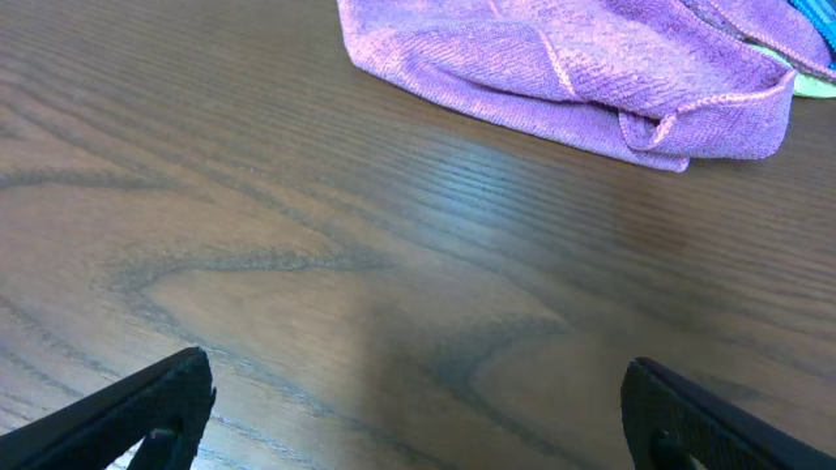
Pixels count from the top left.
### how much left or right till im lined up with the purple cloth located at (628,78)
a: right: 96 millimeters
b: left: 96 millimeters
a

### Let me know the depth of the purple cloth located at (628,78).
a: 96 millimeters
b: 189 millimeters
b

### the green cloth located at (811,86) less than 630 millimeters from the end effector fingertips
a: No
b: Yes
b

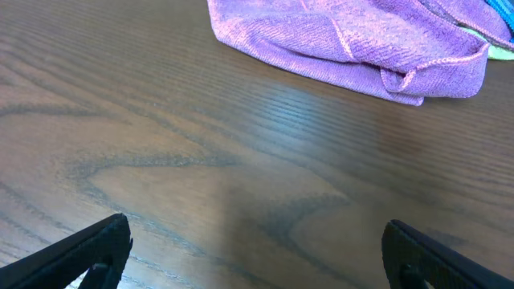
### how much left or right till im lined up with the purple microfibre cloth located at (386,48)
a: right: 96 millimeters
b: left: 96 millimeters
a

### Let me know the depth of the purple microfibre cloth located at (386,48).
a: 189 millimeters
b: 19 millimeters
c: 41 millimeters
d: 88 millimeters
a

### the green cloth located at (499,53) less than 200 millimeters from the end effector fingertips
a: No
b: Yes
a

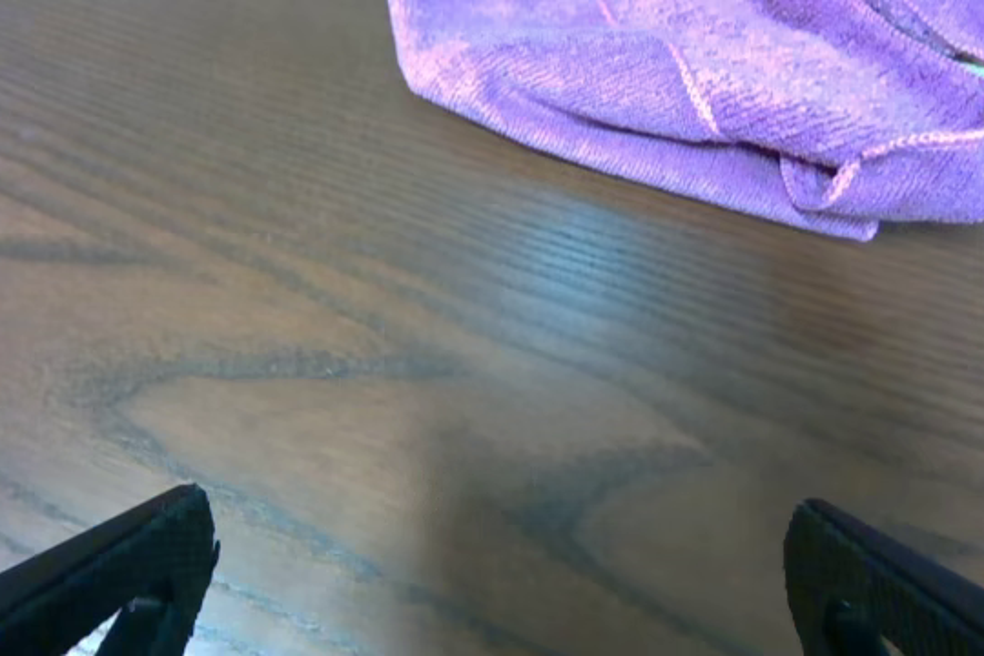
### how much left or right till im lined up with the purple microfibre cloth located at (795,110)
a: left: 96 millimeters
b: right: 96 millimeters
b

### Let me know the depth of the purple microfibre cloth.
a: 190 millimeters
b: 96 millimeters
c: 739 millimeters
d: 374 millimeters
a

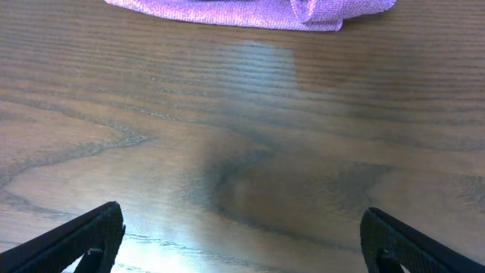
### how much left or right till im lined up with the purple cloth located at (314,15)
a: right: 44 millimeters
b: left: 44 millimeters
a

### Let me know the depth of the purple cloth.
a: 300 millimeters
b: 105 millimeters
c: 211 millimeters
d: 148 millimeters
d

